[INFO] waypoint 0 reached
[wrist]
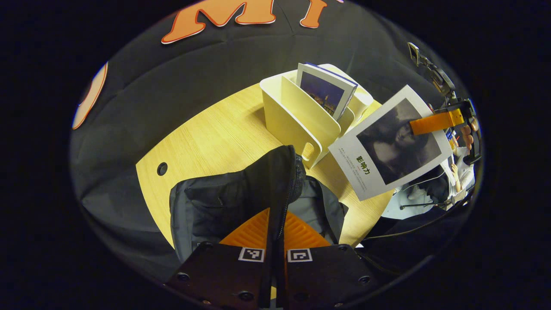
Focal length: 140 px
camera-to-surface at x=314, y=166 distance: 384 mm
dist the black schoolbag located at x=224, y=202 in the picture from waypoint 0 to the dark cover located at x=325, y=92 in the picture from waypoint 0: 379 mm
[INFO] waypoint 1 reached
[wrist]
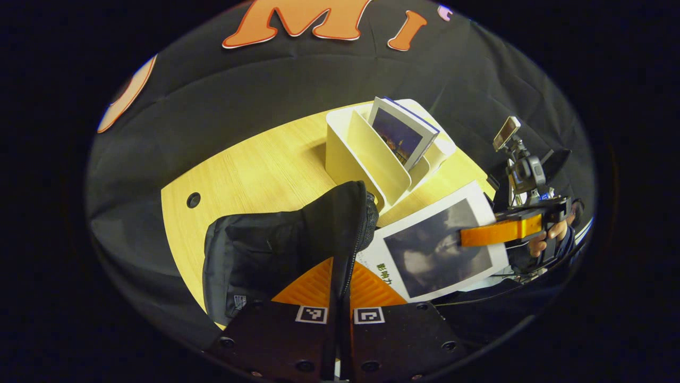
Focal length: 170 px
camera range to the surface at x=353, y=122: 370 mm
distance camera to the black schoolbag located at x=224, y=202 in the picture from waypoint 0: 282 mm
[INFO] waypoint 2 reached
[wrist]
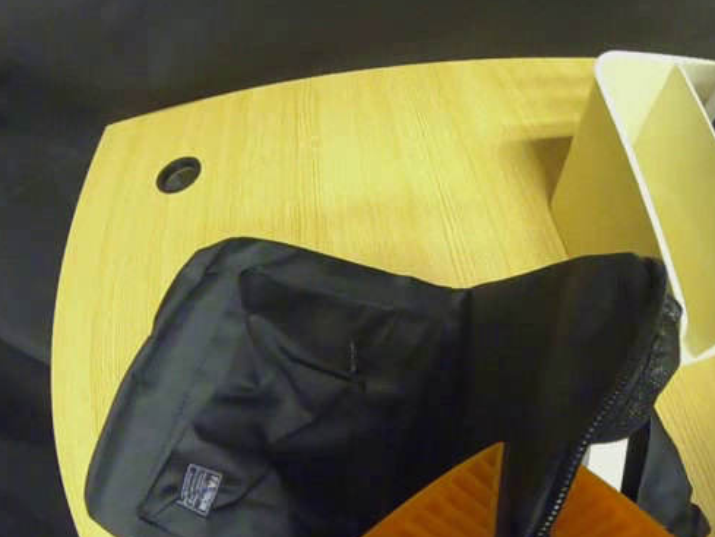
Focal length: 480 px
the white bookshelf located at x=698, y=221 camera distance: 290 mm
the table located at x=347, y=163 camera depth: 485 mm
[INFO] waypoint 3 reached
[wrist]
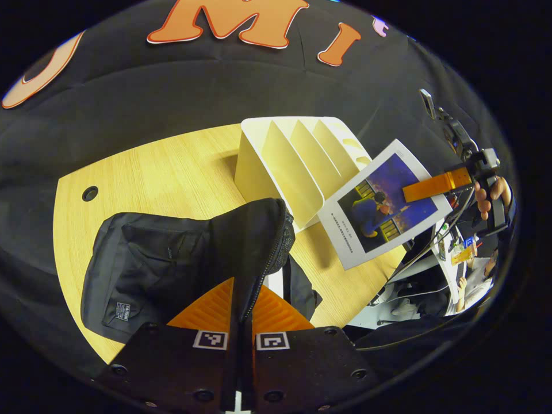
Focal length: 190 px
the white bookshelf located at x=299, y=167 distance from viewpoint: 358 mm
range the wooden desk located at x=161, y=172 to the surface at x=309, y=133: 393 mm
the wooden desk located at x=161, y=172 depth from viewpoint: 408 mm
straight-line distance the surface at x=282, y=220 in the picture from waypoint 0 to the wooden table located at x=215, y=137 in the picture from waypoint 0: 408 mm
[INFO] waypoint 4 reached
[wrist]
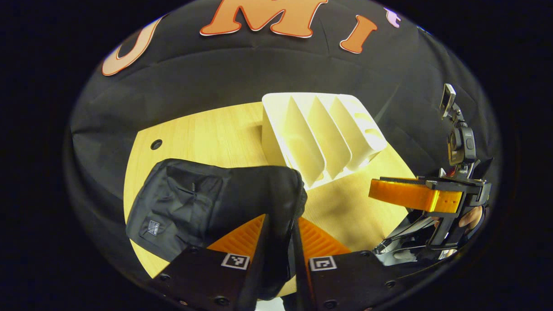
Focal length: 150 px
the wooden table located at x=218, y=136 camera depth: 472 mm
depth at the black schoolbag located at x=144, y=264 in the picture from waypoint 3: 229 mm
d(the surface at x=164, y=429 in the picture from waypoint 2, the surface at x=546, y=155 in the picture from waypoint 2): 458 mm
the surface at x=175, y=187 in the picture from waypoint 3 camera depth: 398 mm
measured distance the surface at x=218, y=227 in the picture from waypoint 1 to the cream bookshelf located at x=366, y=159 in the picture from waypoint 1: 391 mm
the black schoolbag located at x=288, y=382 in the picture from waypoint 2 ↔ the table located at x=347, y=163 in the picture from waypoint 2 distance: 278 mm
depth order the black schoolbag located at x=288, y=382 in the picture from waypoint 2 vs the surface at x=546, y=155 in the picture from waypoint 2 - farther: the surface at x=546, y=155 in the picture from waypoint 2
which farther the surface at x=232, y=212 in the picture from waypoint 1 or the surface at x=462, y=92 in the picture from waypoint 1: the surface at x=462, y=92 in the picture from waypoint 1
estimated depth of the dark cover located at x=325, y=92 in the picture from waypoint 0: 286 mm
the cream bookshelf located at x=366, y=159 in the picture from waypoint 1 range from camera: 411 mm
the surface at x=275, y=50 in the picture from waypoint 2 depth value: 496 mm
